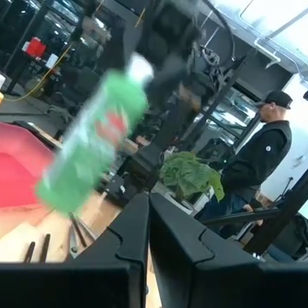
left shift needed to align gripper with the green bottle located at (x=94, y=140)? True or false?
True.

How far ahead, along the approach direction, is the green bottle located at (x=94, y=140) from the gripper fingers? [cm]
14.8 cm.

